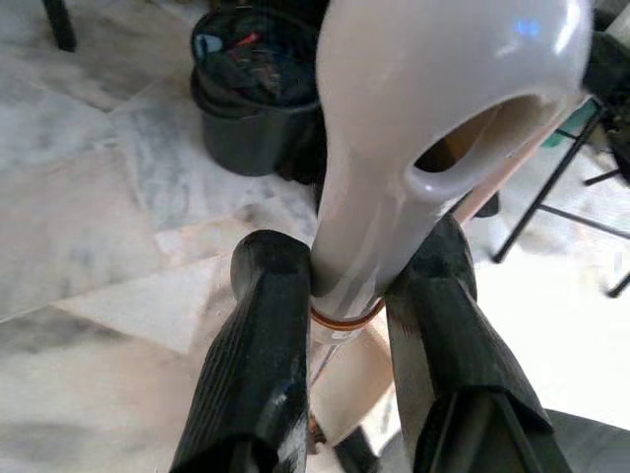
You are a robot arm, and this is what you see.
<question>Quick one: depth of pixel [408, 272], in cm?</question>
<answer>8.3 centimeters</answer>
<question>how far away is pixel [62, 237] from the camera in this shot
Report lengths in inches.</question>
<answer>32.4 inches</answer>
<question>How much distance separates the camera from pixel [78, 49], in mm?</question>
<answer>988 millimeters</answer>
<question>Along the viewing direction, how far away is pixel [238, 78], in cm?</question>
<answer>77.1 centimeters</answer>
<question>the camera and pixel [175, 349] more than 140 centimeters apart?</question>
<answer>No</answer>
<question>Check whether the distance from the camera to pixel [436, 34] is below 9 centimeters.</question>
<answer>Yes</answer>
